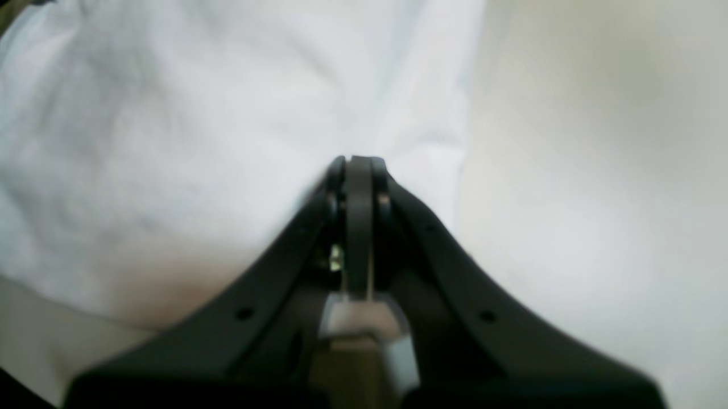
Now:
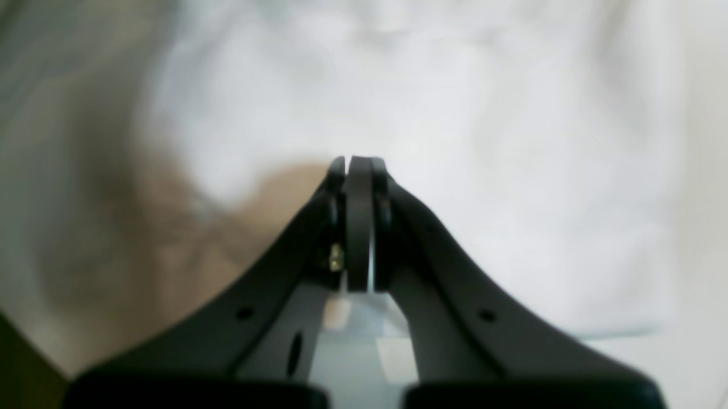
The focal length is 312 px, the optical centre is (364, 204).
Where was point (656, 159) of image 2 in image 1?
out of view
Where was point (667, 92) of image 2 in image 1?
out of view
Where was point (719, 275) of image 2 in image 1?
out of view
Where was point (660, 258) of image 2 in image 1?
[649, 24]
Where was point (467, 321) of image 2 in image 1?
on the gripper
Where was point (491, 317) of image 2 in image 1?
on the gripper
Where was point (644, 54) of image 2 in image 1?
out of view
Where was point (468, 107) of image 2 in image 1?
out of view
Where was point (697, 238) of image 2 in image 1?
out of view
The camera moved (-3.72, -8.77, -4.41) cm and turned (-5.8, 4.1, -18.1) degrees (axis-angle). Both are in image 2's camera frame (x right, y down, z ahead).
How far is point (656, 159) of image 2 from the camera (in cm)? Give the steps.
Same point in image 1: out of view, so can't triangulate
Estimated depth ≈ 19.5 cm
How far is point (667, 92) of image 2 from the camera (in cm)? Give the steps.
Same point in image 1: out of view, so can't triangulate
Estimated depth ≈ 19.9 cm
